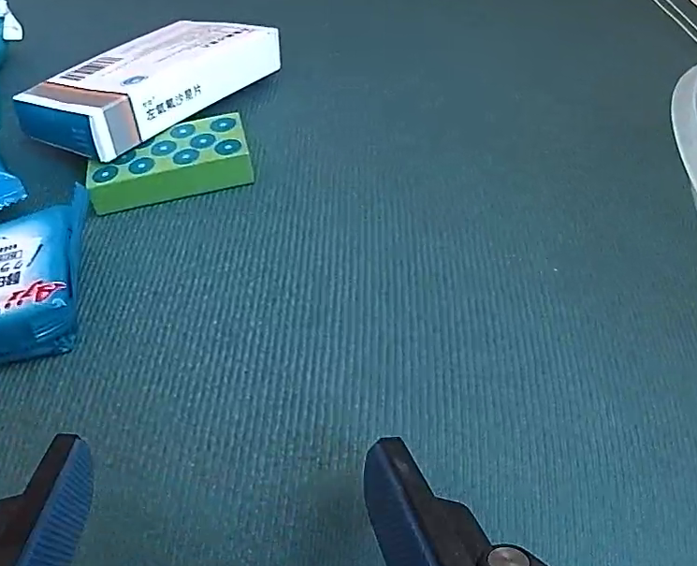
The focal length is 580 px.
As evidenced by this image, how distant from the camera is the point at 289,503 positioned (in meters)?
0.13

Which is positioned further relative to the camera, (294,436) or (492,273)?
(492,273)

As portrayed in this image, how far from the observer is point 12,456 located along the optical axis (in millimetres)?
135

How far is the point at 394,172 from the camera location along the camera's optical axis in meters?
0.21

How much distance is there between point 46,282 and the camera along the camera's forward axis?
15.0cm

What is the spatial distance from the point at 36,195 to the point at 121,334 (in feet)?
0.29

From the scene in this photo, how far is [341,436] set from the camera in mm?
144

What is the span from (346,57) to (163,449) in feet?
0.68

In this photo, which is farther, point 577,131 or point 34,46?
point 34,46

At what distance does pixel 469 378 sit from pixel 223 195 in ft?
0.36

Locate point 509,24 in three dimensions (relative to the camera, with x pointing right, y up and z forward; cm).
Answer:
(9.8, 14.5, 29.8)

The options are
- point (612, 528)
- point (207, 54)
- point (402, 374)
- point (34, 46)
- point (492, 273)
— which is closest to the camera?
point (612, 528)

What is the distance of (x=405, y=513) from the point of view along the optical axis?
94 mm

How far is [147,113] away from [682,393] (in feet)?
0.67

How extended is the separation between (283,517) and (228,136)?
0.14 m

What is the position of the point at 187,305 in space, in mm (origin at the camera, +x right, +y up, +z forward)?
(-49, -7, 171)

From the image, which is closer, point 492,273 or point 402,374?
point 402,374

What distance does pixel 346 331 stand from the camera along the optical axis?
0.17 meters

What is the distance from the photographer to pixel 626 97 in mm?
253

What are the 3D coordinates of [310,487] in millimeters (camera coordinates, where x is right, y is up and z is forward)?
(-8, -50, 135)

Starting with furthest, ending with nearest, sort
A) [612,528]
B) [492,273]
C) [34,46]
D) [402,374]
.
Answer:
1. [34,46]
2. [492,273]
3. [402,374]
4. [612,528]

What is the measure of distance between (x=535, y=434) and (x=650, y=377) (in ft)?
0.14

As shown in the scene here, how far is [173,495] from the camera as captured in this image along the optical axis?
0.432 feet
